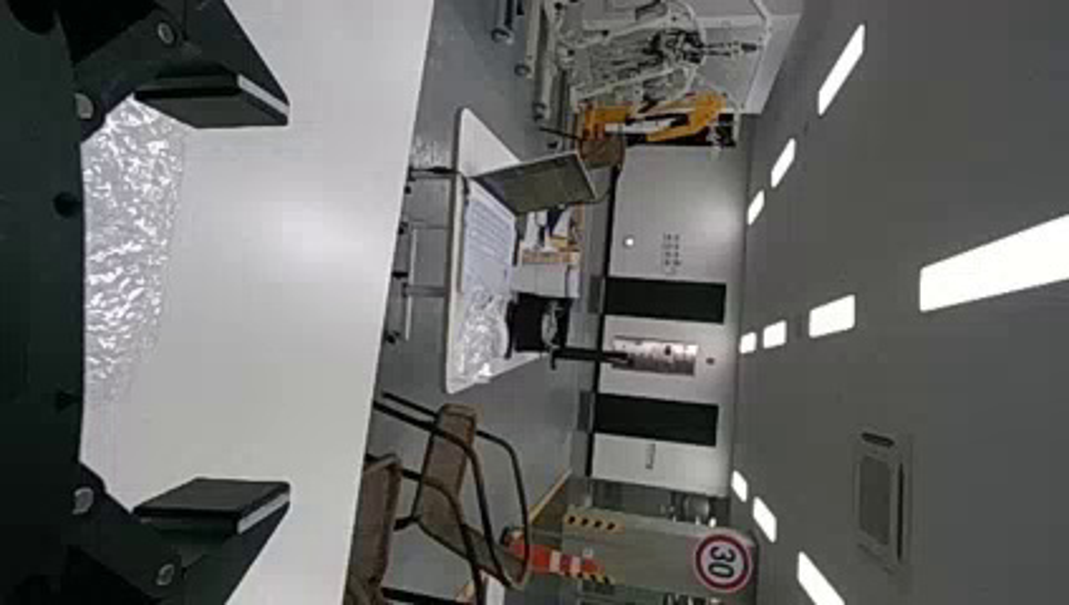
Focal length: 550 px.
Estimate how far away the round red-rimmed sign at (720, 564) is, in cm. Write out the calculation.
Actual span ≈ 45.6 cm
Edges: (694, 564), (752, 564)
Span in pixels = 752 − 694 = 58 px
Depth = focal length × actual span ÷ span in pixels = 550 × 45.6 ÷ 58 = 432.4 cm
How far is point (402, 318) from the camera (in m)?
2.421
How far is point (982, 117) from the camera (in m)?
2.907
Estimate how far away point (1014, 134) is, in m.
2.613
